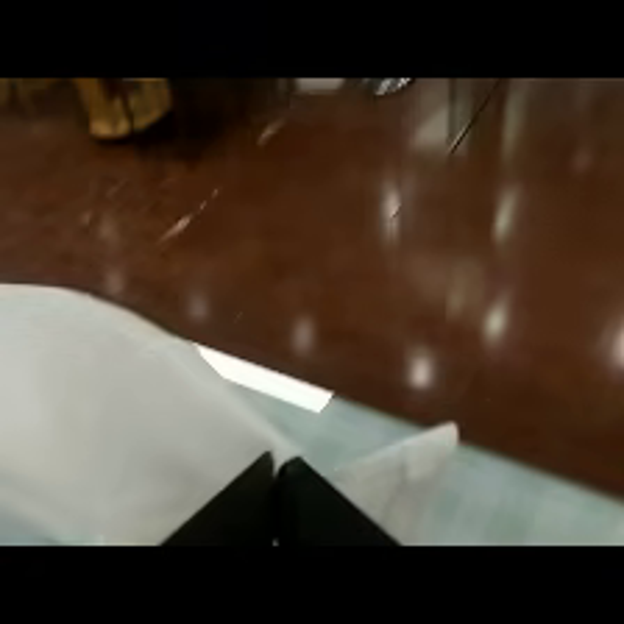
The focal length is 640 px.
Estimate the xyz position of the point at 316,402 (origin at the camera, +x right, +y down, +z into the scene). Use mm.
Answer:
(59, 73, 830)

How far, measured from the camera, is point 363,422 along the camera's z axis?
0.79 m

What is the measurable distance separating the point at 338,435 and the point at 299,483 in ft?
2.06

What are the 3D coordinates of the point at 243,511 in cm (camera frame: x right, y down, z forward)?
(-0.6, 3.8, 14.8)

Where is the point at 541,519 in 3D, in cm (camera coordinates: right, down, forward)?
(28.7, 18.3, 67.9)

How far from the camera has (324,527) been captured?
0.14 m

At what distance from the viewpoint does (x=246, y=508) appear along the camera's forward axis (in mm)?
150

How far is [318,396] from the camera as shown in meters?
0.83

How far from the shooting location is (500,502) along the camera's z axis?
0.70 metres

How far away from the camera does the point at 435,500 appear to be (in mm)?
715

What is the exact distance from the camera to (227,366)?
2.978 ft

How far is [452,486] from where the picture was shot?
720 mm

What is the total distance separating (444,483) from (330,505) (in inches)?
24.08

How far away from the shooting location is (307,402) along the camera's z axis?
2.734 ft
